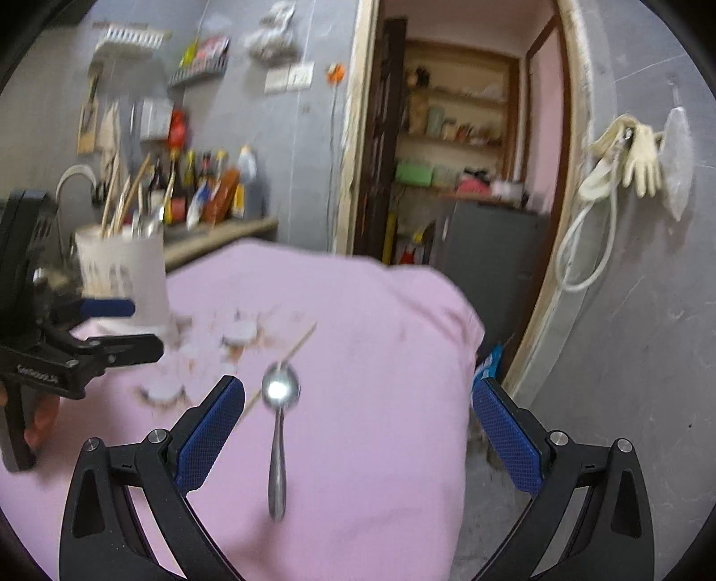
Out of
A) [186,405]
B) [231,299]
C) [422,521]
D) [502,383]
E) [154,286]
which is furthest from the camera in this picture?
[502,383]

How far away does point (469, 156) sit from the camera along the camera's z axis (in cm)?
170.6

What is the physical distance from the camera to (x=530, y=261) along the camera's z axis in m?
1.039

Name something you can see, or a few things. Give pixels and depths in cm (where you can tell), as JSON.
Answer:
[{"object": "open doorway", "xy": [457, 148], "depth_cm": 170.8}, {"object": "pink flowered cloth", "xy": [381, 340], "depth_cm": 31.1}, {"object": "hose", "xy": [614, 201]}, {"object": "holder", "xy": [121, 273], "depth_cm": 20.9}, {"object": "metal spoon", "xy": [280, 429], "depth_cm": 18.9}]

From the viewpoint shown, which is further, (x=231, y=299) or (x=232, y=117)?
(x=232, y=117)

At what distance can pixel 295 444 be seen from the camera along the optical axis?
0.592 feet

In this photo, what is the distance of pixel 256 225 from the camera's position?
0.800 metres

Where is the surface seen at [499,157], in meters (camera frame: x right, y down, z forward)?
(1.068, -1.046, 1.635)

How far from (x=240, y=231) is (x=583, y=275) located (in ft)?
3.444

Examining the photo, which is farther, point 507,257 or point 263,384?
point 507,257

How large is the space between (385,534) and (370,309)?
28.2 centimetres

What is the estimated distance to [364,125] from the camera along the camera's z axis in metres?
0.720

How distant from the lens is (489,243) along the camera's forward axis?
3.452 feet

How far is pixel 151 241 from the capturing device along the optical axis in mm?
218

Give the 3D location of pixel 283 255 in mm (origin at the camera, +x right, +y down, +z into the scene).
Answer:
(-142, -85, 526)

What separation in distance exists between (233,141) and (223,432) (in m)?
1.012

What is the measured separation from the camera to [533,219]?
0.968 meters

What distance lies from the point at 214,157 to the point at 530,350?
1.334 metres
